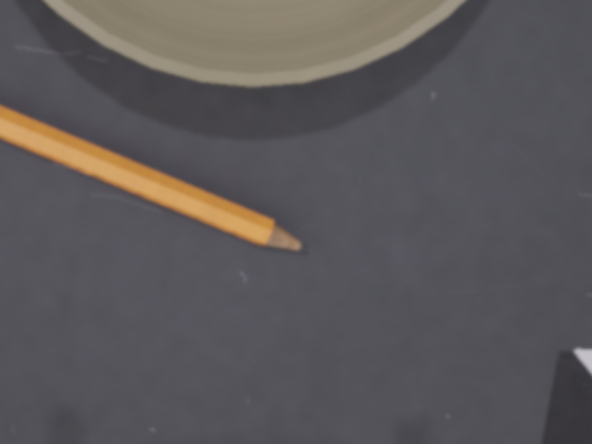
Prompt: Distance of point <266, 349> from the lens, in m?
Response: It's 0.253 m away.

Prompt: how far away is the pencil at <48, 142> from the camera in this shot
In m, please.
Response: It's about 0.216 m away.

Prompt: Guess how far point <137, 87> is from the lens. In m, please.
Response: Depth: 0.221 m.

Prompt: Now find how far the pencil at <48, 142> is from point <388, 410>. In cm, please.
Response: 14.0 cm or so.

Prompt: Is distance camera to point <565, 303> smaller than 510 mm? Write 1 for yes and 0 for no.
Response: 1

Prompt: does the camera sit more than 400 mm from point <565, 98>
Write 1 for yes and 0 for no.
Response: 0

